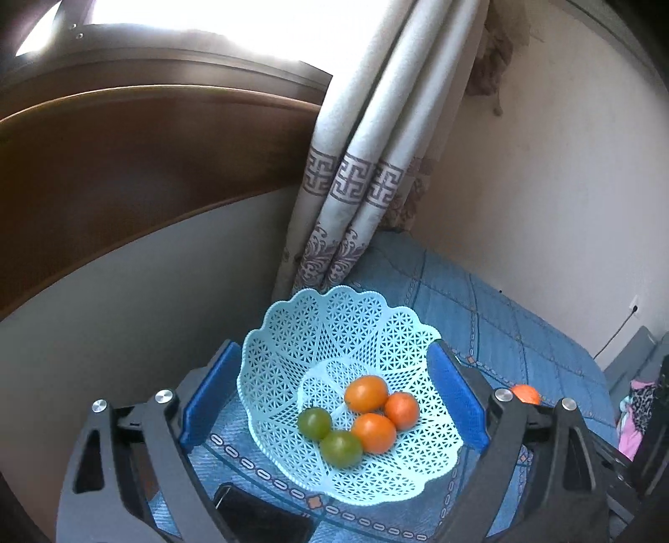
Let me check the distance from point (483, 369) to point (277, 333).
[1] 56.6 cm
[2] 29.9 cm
2
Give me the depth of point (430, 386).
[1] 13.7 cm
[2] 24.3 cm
2
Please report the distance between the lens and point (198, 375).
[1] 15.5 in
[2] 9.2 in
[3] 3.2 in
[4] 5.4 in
3
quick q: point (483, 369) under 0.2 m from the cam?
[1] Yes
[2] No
2
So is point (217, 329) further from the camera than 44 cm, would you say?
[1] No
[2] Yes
1
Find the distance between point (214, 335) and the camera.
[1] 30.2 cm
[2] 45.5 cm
1
